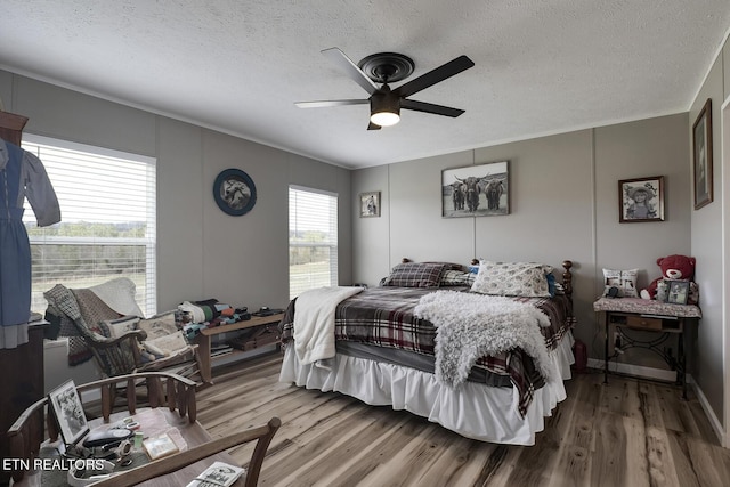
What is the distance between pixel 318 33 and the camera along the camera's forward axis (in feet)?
7.00

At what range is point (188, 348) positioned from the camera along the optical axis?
2826 millimetres

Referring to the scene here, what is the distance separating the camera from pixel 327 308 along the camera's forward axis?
2.92m

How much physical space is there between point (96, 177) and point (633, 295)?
4857 millimetres

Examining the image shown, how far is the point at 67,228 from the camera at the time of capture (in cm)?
278

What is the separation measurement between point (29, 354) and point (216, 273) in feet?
6.22

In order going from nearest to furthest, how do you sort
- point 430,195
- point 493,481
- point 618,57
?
point 493,481
point 618,57
point 430,195

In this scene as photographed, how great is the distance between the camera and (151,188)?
331 cm

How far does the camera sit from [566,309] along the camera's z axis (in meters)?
3.42

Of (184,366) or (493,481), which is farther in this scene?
(184,366)

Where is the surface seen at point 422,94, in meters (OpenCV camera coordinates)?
(0.47, -1.22, 2.93)

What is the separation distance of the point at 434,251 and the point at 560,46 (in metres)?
2.84

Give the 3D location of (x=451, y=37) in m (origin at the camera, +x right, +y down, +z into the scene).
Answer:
(0.52, -1.25, 2.16)

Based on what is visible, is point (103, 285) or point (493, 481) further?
point (103, 285)

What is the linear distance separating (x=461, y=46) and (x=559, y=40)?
23.3 inches

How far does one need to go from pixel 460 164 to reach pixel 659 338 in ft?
8.89

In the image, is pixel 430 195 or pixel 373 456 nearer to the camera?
pixel 373 456

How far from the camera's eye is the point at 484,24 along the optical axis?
2.04m

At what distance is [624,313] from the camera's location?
3.05 m

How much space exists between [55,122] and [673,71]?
15.1 feet

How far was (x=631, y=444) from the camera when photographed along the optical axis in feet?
7.21

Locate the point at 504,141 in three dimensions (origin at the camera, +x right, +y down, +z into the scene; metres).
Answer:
(1.64, -1.19, 4.20)

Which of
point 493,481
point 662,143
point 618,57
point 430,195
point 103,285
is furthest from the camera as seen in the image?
point 430,195
